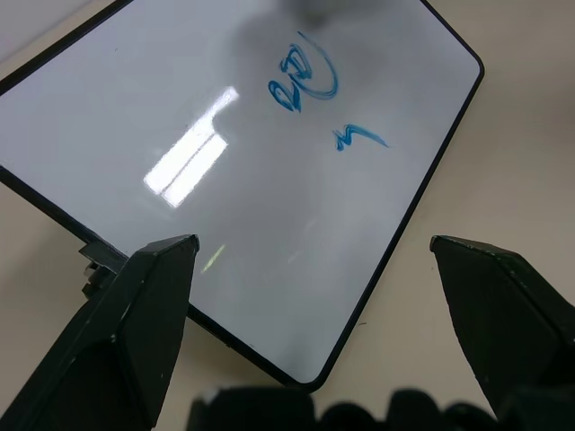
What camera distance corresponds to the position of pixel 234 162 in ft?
0.59

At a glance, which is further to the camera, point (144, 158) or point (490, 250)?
point (144, 158)

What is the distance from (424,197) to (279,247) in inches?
4.12

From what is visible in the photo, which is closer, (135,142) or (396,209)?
(135,142)

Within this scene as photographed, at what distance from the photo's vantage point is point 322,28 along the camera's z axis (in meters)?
0.22

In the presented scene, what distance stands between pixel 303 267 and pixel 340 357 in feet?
0.17

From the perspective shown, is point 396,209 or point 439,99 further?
point 439,99

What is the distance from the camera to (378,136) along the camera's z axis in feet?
0.73

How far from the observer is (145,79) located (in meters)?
0.17

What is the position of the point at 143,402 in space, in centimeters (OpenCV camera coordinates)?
(-2.7, 3.5, 6.6)

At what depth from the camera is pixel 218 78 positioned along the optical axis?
0.19m

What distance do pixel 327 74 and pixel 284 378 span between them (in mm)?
173

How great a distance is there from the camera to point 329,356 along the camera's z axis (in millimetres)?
179

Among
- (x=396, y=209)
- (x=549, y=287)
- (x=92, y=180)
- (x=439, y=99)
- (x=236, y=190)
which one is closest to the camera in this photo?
(x=549, y=287)

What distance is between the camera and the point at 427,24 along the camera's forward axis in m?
0.26

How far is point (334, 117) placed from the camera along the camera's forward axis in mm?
211

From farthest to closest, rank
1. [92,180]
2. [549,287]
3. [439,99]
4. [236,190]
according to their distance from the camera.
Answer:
[439,99] > [236,190] > [92,180] > [549,287]

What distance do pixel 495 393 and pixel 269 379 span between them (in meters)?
0.14

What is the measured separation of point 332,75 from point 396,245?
11.0 cm

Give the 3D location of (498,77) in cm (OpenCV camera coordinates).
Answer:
(16.4, -10.9, 27.3)

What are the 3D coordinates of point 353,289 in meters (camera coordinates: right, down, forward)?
(0.036, 0.039, 0.192)

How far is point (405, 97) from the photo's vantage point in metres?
0.24

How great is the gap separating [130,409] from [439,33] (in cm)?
30.1
